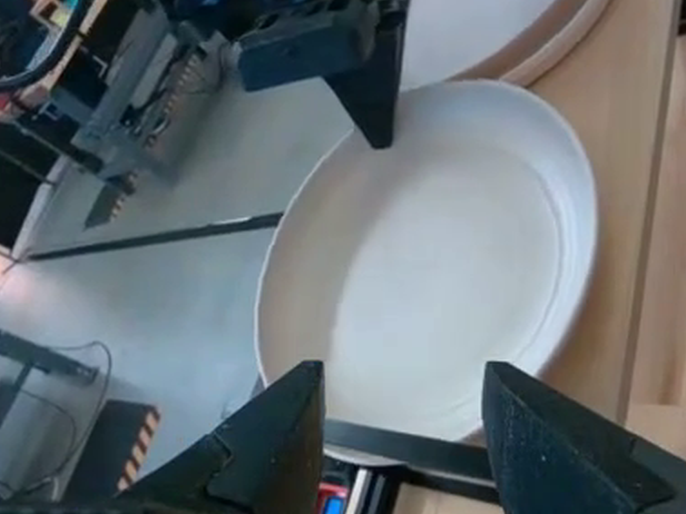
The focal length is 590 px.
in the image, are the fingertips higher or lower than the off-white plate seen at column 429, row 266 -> lower
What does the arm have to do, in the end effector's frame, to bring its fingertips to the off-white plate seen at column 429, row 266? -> right: 2.7 centimeters, down: 4.2 centimeters, forward: 20.4 centimeters
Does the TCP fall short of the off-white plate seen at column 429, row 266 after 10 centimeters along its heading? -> yes
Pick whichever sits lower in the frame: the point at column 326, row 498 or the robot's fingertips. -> the point at column 326, row 498
